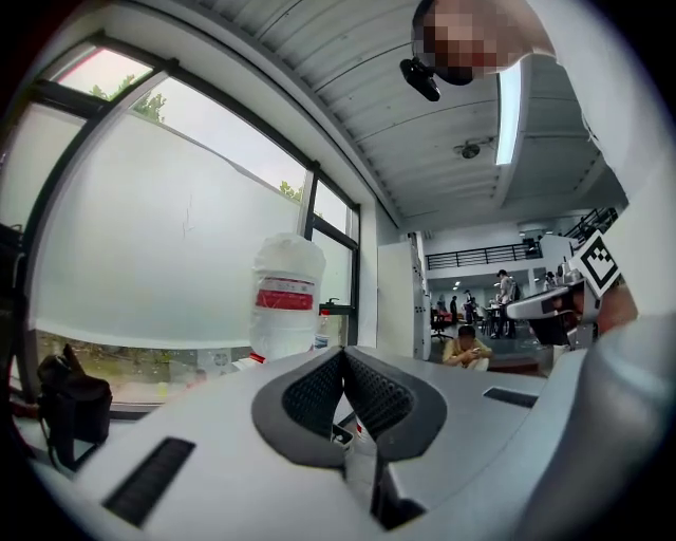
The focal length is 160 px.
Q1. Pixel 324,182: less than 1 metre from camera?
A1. no

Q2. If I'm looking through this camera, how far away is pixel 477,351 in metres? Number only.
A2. 1.31

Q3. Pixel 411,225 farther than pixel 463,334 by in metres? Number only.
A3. 1.45

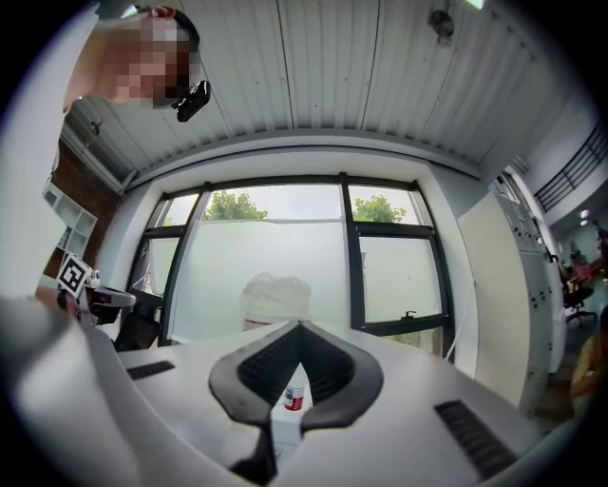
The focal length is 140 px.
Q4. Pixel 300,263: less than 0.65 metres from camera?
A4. no

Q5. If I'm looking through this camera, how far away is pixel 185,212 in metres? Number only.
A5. 1.51

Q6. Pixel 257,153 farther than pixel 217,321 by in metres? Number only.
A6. 0.26

